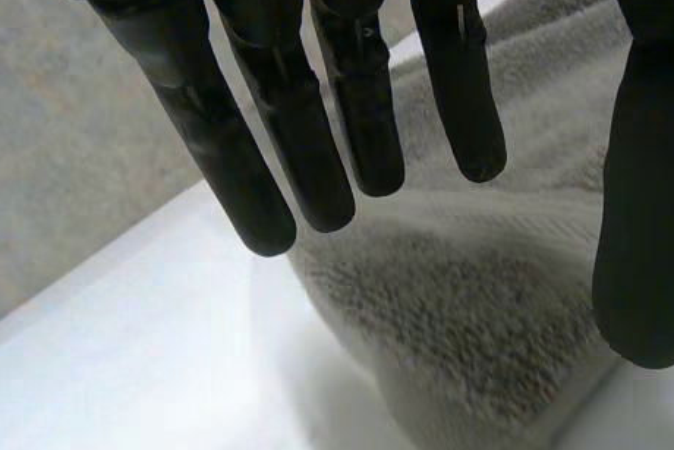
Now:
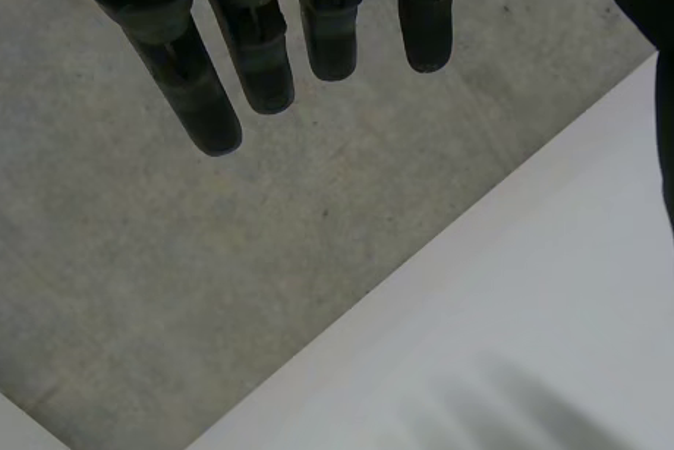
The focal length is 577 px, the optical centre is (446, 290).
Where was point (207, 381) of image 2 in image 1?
[37, 244]
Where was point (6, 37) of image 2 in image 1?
out of view
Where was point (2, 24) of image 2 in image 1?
out of view
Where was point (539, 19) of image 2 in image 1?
out of view
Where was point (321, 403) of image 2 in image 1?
[142, 258]
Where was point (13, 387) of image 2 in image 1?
out of view
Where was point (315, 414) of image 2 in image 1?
[135, 266]
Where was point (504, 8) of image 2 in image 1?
out of view
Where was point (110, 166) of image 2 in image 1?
out of view
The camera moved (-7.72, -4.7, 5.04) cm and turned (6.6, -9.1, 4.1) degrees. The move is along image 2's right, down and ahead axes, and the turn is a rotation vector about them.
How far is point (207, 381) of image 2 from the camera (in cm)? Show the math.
In image 1: (37, 244)
Lens distortion: small
Corrected for the turn = (37, 244) rotated by (-6.6, 9.1, -4.1) degrees = (162, 335)
Disparity in y = 335 - 381 = -46 px
Pixels from centre = 335 - 290 = 45 px
Depth = (focal length * move down - pixels from centre * move ahead) / disparity = (577 * (-4.7) - 45 * 5.04) / (-46) = (-2711.9 - 226.8) / (-46) = -2938.7 / (-46) = 63.9 cm
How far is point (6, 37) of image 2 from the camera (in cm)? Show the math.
In image 1: out of view, so can't triangulate
Depth: about 51.9 cm
